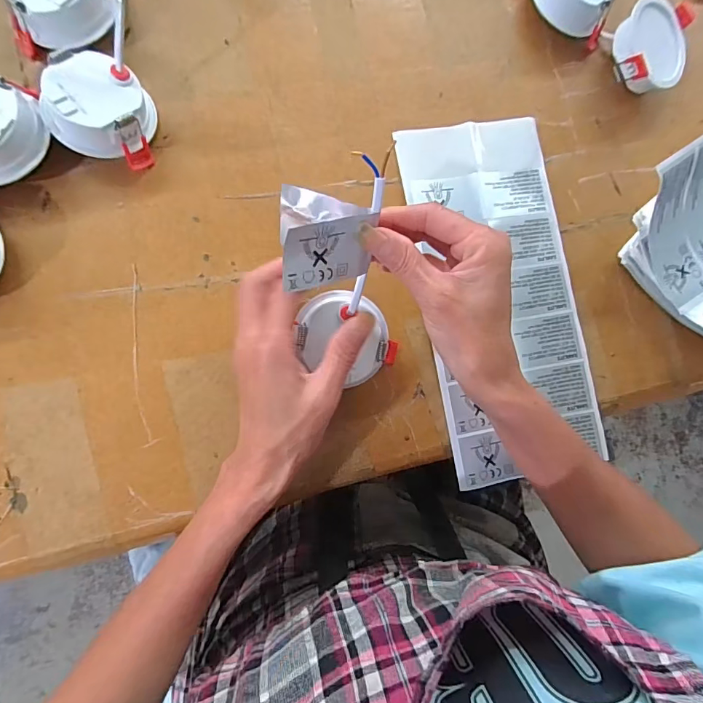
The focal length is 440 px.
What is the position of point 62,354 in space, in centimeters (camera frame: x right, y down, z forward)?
(-20.4, 0.3, 31.7)

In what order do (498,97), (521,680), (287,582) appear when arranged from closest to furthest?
1. (521,680)
2. (287,582)
3. (498,97)

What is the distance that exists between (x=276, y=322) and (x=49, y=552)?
0.230 metres

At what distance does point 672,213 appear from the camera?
34.6cm

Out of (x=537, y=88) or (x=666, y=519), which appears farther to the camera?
(x=537, y=88)

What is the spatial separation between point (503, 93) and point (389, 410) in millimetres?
288

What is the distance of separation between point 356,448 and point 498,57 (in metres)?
0.353

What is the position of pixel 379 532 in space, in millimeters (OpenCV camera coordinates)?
(25, 160, 379)

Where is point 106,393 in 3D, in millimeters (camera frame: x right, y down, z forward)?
(-175, 31, 319)

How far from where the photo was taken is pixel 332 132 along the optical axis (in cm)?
36.0

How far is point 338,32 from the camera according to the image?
1.204 feet

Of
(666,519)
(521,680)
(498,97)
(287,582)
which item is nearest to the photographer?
(521,680)

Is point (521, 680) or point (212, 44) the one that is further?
point (212, 44)

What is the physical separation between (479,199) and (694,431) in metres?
1.357

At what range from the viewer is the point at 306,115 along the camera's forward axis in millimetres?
357

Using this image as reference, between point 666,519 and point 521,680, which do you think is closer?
point 521,680

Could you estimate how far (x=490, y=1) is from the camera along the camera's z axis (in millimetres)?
387

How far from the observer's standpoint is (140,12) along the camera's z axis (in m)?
0.351

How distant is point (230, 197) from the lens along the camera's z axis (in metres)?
0.343

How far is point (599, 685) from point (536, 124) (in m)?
0.395

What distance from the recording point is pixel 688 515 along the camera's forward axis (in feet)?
4.155

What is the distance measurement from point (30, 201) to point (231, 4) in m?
0.217

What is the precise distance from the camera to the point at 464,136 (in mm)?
361
